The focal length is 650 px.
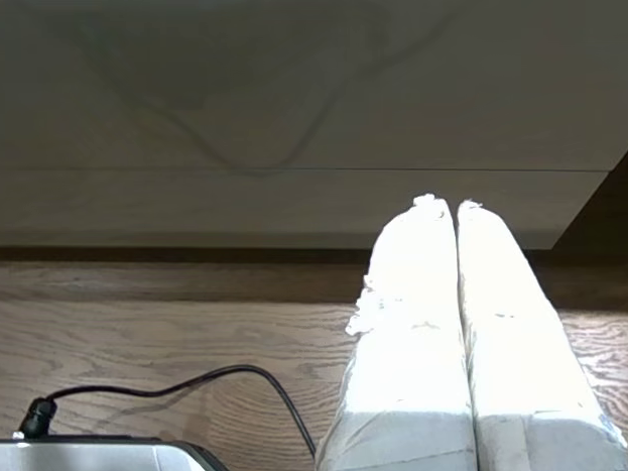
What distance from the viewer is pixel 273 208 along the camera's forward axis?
726 millimetres

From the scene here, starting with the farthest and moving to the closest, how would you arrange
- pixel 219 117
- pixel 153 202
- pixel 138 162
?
pixel 153 202 → pixel 138 162 → pixel 219 117

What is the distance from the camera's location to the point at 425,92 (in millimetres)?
468

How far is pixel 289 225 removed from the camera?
78.2 centimetres

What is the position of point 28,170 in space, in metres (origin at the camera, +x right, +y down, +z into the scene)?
(-0.269, -0.060, 0.655)

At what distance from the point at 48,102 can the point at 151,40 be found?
132mm

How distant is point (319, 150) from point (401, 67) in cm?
15.1

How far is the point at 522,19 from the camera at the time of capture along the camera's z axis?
382 millimetres

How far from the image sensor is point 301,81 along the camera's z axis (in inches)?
18.31

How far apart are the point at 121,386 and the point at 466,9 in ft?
2.392

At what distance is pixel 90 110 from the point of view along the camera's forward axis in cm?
53.1

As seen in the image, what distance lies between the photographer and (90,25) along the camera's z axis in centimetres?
42.1

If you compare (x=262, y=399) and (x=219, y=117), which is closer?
(x=219, y=117)

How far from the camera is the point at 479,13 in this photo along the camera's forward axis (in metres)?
0.379

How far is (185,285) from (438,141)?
52.8 centimetres

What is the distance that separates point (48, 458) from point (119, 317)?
12.73 inches

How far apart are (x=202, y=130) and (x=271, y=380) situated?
0.450 metres

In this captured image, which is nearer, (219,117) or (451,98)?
(451,98)

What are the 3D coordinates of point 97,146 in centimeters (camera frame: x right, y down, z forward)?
(-18.7, -7.6, 59.5)

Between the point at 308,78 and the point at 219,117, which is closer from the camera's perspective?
the point at 308,78

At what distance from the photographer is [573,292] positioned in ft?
2.863

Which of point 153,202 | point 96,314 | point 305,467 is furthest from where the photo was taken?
point 96,314

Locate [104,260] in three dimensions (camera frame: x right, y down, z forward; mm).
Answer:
(-302, 38, 984)
